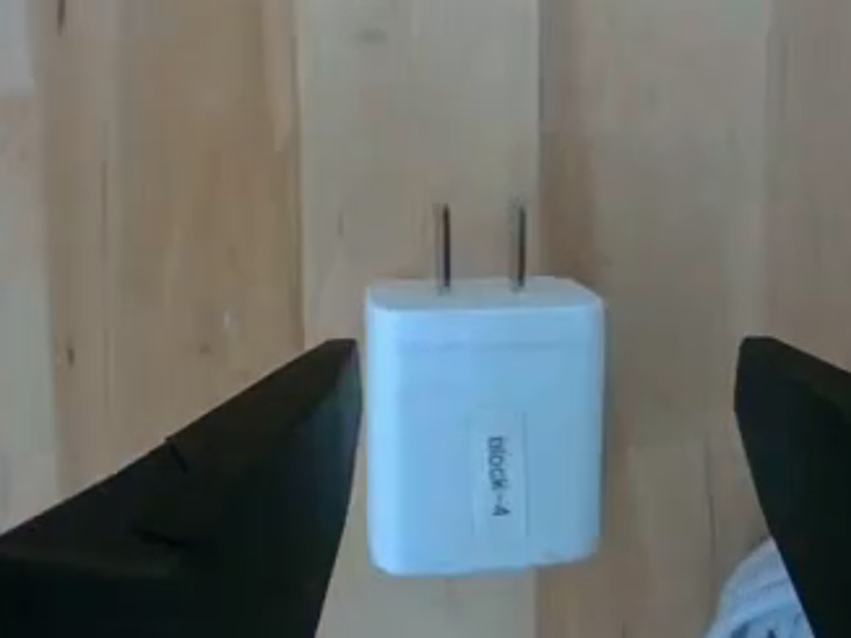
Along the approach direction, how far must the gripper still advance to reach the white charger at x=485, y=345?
0.020 m.
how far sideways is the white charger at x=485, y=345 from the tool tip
0.009 m left.
